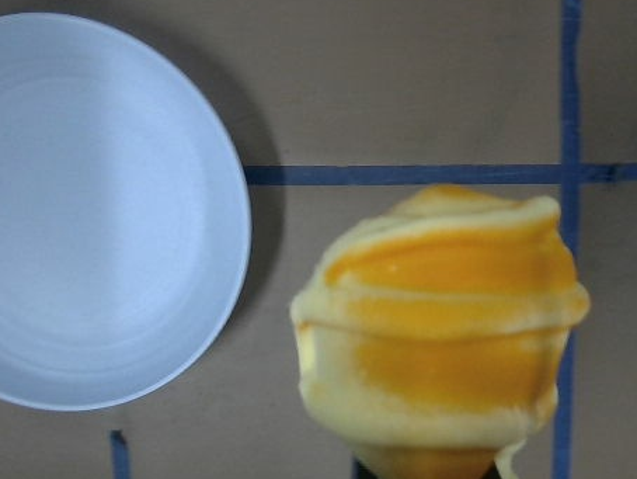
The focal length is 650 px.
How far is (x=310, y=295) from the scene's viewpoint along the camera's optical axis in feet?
0.456

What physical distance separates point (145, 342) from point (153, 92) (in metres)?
0.132

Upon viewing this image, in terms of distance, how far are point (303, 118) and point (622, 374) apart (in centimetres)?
21.7

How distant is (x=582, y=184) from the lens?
327 mm

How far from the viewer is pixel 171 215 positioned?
1.163 feet

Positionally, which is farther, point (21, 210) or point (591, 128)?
point (21, 210)

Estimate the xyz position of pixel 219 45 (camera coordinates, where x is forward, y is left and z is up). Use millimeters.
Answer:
(343, 50, 100)

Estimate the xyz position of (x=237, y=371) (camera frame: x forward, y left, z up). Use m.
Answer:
(0.365, 0.044, -0.073)

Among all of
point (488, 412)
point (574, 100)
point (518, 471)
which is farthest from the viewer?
point (518, 471)

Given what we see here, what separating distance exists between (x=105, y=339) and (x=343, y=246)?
26.1 centimetres

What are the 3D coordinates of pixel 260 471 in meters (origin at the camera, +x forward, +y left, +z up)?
(0.370, 0.033, -0.131)

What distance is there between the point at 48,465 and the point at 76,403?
6.1 centimetres

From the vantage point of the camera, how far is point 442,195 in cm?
14.1

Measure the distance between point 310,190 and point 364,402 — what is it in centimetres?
22.8

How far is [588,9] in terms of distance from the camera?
31.6 centimetres

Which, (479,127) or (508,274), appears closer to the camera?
(508,274)

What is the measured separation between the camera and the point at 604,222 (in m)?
0.327

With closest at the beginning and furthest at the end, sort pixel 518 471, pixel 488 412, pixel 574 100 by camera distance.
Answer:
pixel 488 412 < pixel 574 100 < pixel 518 471

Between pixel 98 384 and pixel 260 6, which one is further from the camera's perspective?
pixel 98 384

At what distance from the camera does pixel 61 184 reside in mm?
360

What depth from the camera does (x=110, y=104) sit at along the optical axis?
0.349m

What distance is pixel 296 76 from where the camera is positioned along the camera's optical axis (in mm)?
339

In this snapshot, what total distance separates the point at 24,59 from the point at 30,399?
0.575 ft
